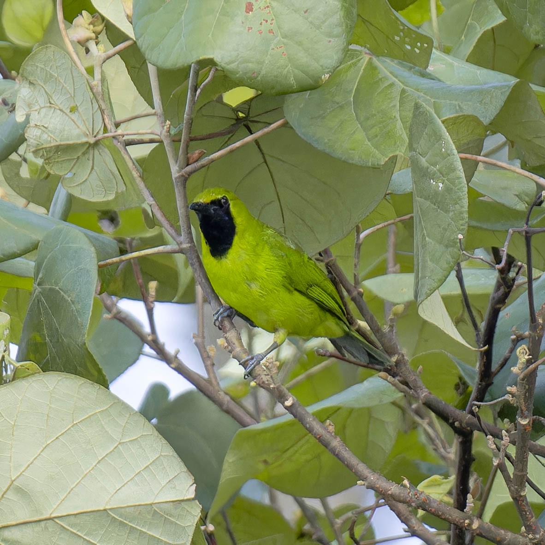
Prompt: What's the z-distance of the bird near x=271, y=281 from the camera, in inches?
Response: 27.3 in.

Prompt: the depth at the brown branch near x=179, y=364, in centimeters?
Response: 67.3 cm.

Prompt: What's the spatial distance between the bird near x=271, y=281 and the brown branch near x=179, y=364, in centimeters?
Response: 8.0 cm.

